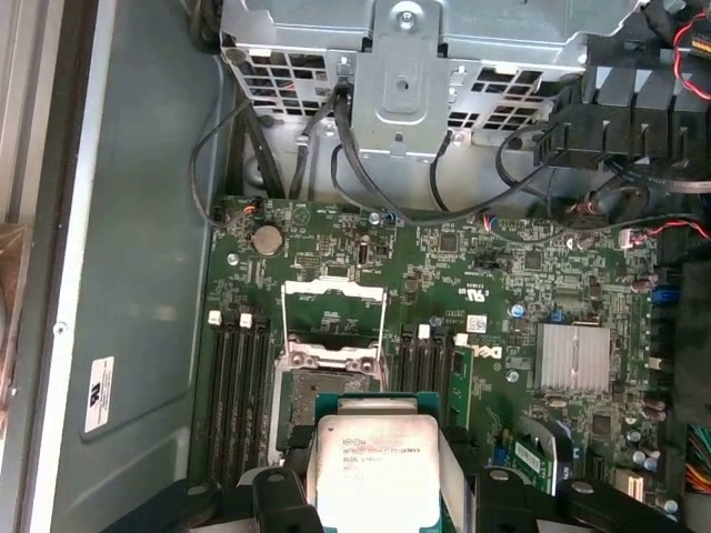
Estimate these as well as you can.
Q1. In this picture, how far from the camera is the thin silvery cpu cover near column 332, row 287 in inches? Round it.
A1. 10

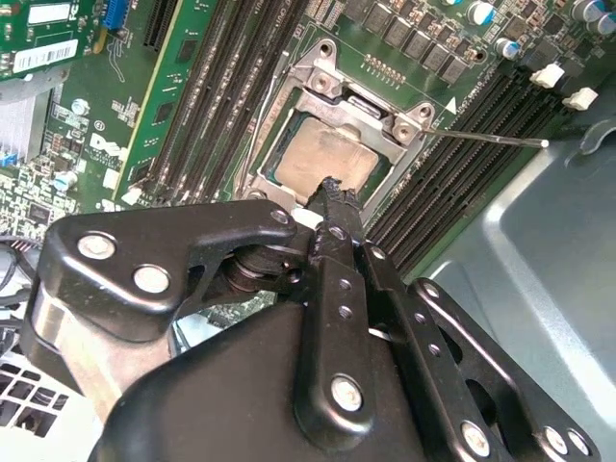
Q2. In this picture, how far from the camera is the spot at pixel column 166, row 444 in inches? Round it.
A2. 2

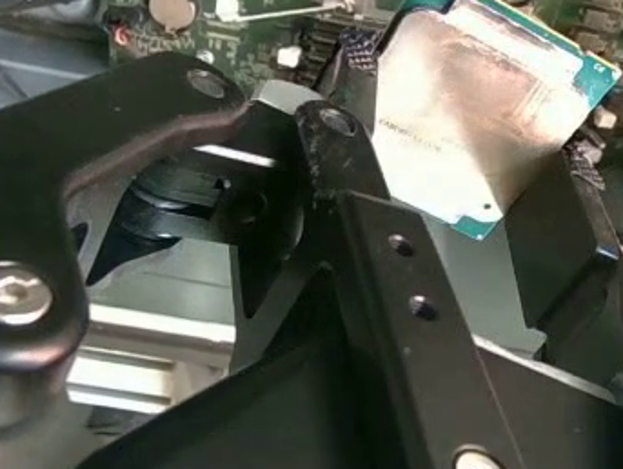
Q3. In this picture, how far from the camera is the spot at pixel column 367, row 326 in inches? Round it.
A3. 3

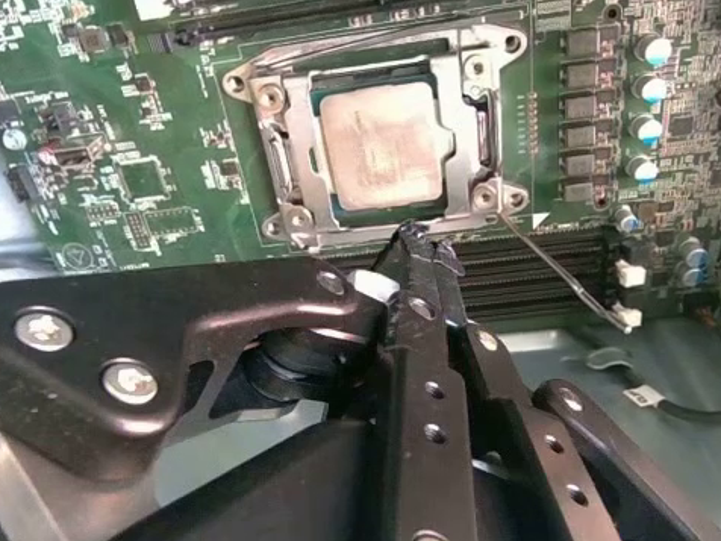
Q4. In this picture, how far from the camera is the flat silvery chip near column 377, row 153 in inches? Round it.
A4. 8

